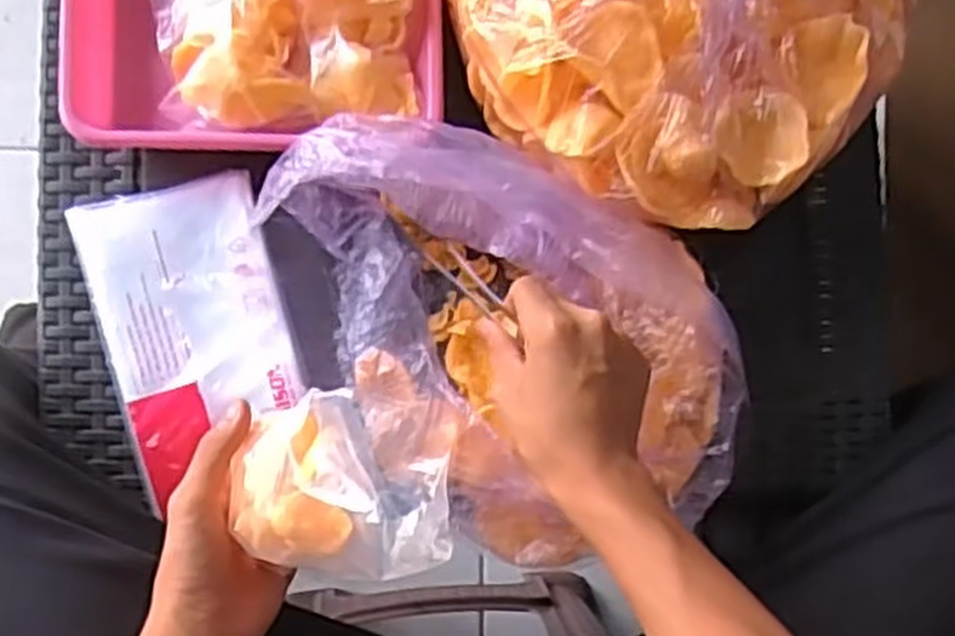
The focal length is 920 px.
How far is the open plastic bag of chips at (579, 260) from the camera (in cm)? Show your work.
Edge pixels: (344, 114), (574, 564)
True size ≈ 30.1 cm
Size in the image = √((574 - 344)² + (564 - 114)²) = 505 px
Distance = focal length × true size / size in the image = 920 × 30.1 / 505 = 54.8 cm
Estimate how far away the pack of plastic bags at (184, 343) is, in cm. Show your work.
Edge pixels: (73, 206), (162, 515)
True size ≈ 19.5 cm
Size in the image = √((162 - 73)² + (515 - 206)²) = 322 px
Distance = focal length × true size / size in the image = 920 × 19.5 / 322 = 55.7 cm
